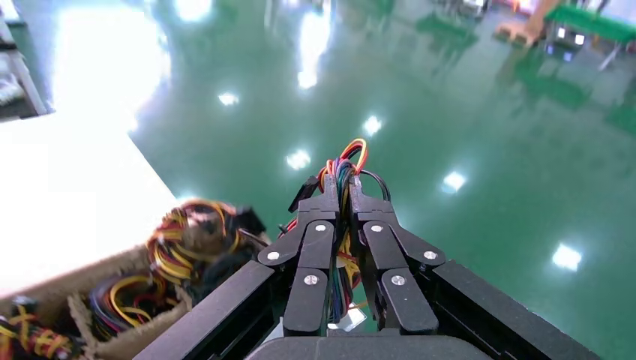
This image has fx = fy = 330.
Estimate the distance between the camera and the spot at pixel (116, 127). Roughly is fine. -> 87 cm from the camera.
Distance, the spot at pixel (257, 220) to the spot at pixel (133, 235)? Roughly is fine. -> Best guess: 40 cm.
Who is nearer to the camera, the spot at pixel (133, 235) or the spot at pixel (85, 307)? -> The spot at pixel (85, 307) is nearer.
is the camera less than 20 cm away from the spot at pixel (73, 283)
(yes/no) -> No
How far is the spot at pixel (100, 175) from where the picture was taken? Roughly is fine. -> Its depth is about 74 cm.
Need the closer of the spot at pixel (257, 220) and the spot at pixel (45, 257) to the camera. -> The spot at pixel (257, 220), I think.
